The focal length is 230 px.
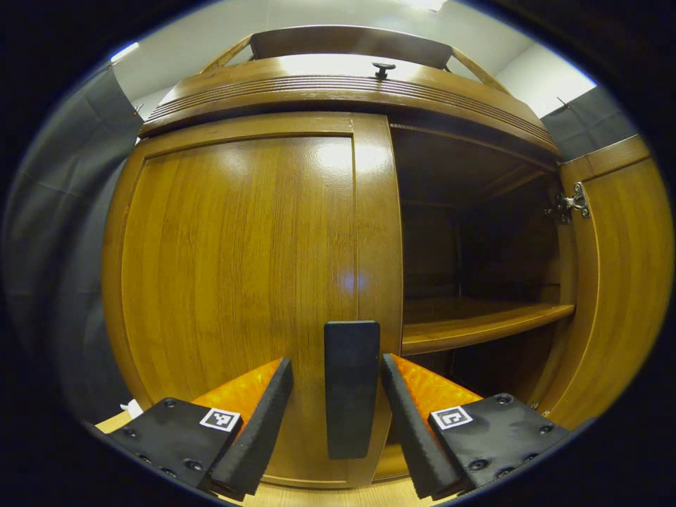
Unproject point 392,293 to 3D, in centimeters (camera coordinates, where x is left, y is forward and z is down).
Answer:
(-3.9, 15.4, 3.2)

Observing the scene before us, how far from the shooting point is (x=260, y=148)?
0.161 m

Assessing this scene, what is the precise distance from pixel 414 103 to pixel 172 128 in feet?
0.855

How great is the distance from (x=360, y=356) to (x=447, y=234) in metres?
0.499

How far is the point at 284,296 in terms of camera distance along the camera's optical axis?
5.89 inches

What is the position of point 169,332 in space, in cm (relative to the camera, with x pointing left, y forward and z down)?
(13.9, 13.6, 7.4)

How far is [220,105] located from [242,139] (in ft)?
0.232

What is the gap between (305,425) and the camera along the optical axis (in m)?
0.132

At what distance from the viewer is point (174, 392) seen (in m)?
0.127

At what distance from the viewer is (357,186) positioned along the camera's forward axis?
16.3cm

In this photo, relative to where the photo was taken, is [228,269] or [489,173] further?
[489,173]

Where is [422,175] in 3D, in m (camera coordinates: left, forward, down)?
(-0.133, 0.316, -0.138)

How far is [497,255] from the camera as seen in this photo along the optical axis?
380mm

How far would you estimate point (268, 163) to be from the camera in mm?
160

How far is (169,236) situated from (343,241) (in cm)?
14.2

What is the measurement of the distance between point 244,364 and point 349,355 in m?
0.085

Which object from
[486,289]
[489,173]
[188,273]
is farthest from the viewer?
[486,289]

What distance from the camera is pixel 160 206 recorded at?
5.80 inches

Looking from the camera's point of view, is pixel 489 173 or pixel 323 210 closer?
pixel 323 210

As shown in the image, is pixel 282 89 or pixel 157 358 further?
pixel 282 89

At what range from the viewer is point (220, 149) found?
0.157 meters

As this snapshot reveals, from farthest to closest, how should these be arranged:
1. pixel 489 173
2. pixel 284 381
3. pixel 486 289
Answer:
pixel 486 289 > pixel 489 173 > pixel 284 381

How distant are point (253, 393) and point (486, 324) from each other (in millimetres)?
218
